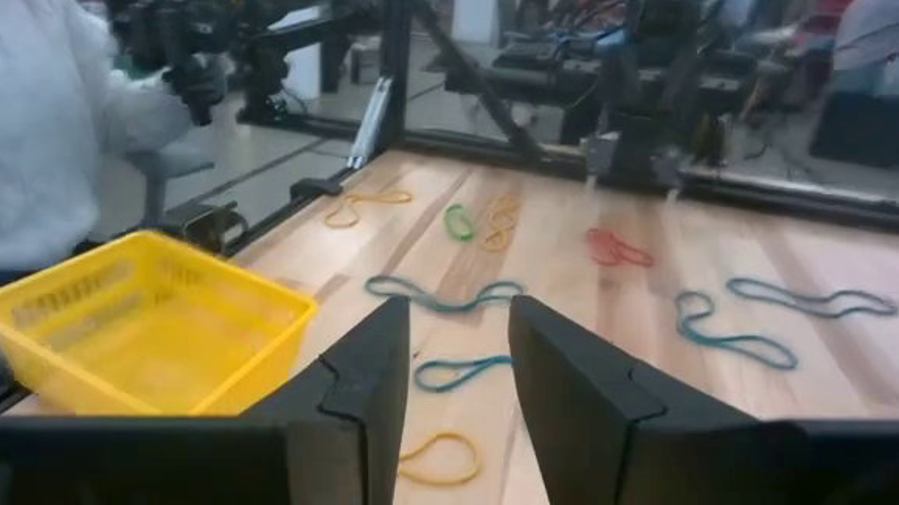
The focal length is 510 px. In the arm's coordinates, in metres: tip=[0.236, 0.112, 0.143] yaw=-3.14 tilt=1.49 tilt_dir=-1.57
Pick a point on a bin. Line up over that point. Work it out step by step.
Bin: at (149, 319)
Spot straight below the gripper: below the picture
Gap right in the picture ≈ -0.173 m
Gap up in the picture ≈ 0.185 m
Picture right, in the arm's axes = (cos(yaw), sin(yaw)) = (cos(-3.14), sin(-3.14)) = (-1.000, -0.002)
Picture up, in the arm's axes = (-sin(yaw), cos(yaw)) = (0.002, -1.000)
Move = gap right * picture right + gap up * picture up = -0.173 * (-1.000, -0.002) + 0.185 * (0.002, -1.000) = (0.173, -0.185) m
Target = tip + move = (0.236, 0.112) + (0.173, -0.185) = (0.409, -0.073) m
Length of the move = sqrt(0.173^2 + (-0.185)^2) = 0.253 m
Already lined up (within 0.02 m)? 0.253 >= 0.02, so no
